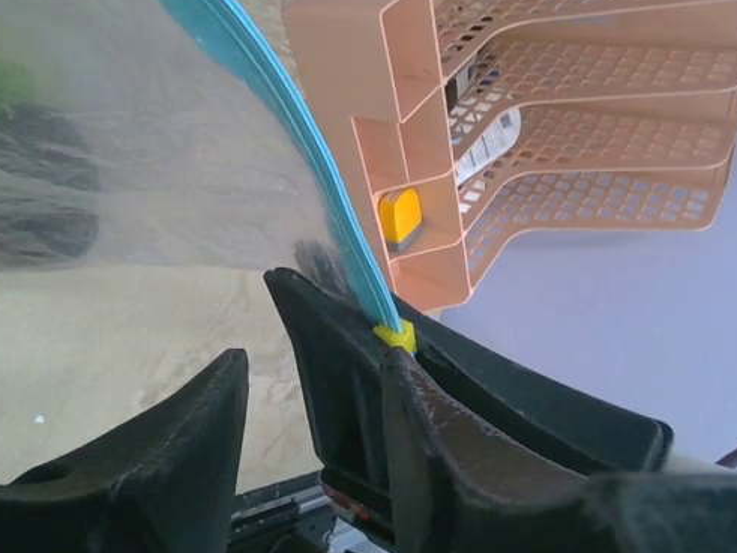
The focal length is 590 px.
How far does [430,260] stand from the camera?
2.027 feet

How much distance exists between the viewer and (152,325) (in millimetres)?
402

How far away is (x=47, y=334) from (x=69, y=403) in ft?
0.17

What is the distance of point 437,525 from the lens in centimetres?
6.6

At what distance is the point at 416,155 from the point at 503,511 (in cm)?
48.6

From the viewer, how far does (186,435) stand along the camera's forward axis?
3.47 inches

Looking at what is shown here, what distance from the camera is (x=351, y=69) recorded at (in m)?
0.42

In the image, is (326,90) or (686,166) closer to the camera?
(326,90)

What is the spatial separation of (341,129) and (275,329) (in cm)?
18.2

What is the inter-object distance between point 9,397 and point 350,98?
0.992ft

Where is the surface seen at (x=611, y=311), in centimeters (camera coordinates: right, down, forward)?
(29.7, 4.3, 72.4)

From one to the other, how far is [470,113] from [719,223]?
1.099ft

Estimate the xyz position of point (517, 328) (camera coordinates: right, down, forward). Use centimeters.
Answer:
(19.7, 6.8, 78.5)

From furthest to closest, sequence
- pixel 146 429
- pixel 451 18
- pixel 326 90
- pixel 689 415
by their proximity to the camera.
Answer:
pixel 689 415 → pixel 451 18 → pixel 326 90 → pixel 146 429

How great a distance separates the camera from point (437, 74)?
0.45 m

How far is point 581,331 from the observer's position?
74.2 cm

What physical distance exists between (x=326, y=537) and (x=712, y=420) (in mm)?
448

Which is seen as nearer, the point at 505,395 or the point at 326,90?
the point at 505,395

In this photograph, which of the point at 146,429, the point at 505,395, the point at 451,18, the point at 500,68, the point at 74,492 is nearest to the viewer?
the point at 74,492

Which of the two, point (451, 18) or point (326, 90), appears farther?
point (451, 18)

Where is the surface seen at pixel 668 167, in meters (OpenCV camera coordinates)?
(0.298, -0.108, 0.585)

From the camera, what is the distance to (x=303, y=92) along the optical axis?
0.46m

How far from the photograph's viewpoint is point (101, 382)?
380mm
